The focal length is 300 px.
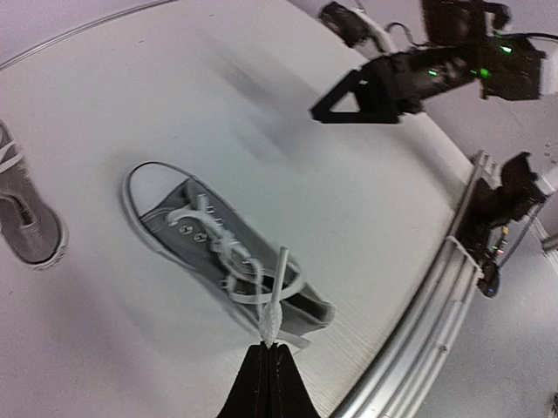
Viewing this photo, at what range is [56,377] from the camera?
20.6cm

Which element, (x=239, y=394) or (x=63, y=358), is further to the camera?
(x=63, y=358)

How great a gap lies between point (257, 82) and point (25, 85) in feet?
1.258

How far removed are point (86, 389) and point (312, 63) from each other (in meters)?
0.610

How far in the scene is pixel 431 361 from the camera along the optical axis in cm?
31.5

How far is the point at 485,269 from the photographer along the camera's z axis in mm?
417

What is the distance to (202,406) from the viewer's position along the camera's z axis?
0.792 ft

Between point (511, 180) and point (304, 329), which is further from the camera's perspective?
point (511, 180)

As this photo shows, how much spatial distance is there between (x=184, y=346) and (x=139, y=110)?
30.5cm

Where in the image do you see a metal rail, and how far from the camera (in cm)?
[436,322], 34.4 cm

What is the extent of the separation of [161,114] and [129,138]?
0.059 meters

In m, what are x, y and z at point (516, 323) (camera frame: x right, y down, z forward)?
(0.458, 0.224, 0.392)

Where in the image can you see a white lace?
[277, 292]

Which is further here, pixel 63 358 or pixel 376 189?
pixel 376 189

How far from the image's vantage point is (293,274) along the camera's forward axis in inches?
10.74

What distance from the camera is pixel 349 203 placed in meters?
0.401

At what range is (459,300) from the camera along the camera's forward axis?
0.371m

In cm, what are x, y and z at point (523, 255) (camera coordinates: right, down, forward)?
(54.8, 11.3, 47.7)

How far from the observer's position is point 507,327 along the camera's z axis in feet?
1.251
